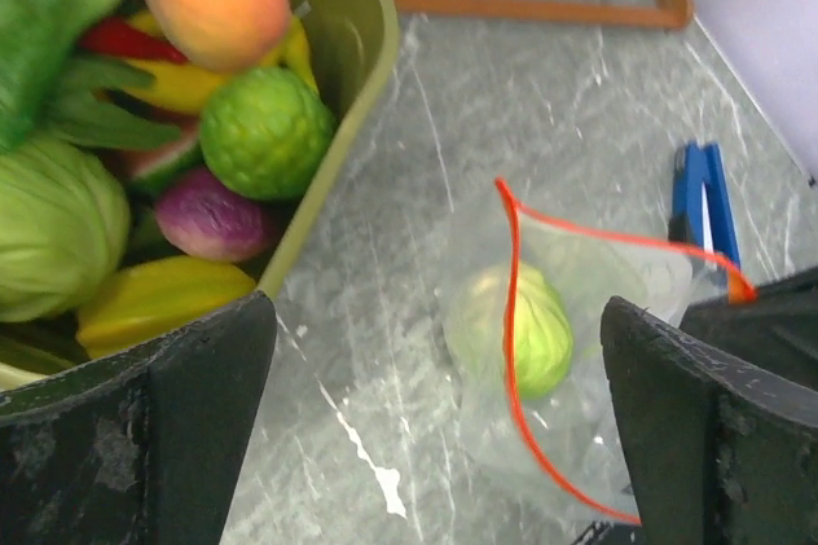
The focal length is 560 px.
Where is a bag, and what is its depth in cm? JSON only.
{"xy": [533, 354], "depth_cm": 36.5}
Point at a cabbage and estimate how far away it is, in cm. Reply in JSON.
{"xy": [18, 214], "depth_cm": 26.0}
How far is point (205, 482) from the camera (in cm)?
10.9
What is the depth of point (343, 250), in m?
0.44
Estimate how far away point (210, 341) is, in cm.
11.0
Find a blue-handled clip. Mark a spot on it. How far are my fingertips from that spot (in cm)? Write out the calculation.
Where the fingertips would meet: pixel (435, 303), depth ≈ 14.9 cm
Blue-handled clip: pixel (700, 224), depth ≈ 54.8 cm
Ahead = object depth - fingertip depth = 54.8 - 14.9 = 39.9 cm
Right of the fingertips ≈ 24.5 cm
Down from the fingertips ≈ -3.1 cm
Distance = √(ahead² + right² + down²) = √(39.9² + 24.5² + (-3.1)²) = 46.9 cm
